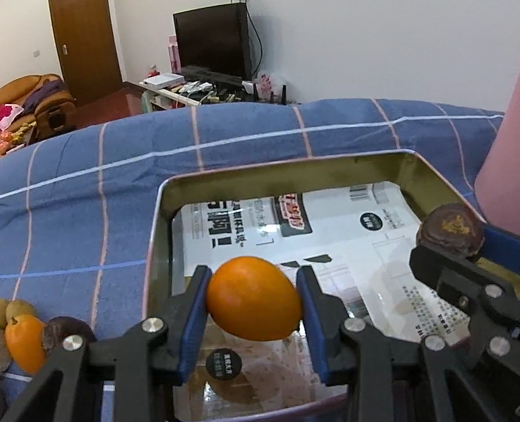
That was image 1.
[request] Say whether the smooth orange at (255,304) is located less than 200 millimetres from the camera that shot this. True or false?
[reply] True.
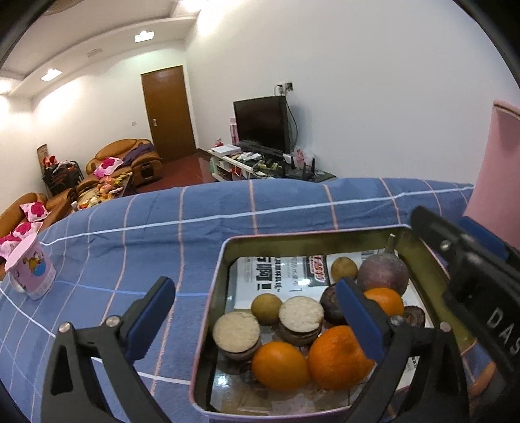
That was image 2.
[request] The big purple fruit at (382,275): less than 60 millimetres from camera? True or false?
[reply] False.
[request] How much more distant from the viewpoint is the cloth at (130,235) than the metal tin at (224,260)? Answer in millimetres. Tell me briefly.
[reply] Approximately 57 millimetres.
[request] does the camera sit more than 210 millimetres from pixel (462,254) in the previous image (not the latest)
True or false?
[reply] False.
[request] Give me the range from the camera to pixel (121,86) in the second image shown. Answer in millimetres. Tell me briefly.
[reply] I'd estimate 2584 millimetres.
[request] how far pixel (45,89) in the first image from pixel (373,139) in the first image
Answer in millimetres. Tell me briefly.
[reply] About 3624 millimetres.
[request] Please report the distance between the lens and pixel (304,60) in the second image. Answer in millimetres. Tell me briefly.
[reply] Maybe 1019 millimetres.
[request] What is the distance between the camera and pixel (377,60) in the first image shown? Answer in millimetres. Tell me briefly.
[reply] That's 911 millimetres.
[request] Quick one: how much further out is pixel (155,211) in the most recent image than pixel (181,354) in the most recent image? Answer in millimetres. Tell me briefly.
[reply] Something like 105 millimetres.
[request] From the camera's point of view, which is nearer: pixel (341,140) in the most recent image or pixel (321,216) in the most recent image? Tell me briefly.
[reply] I'd say pixel (321,216) in the most recent image.
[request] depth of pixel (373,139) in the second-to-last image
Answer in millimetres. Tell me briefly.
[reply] I'd estimate 227 millimetres.
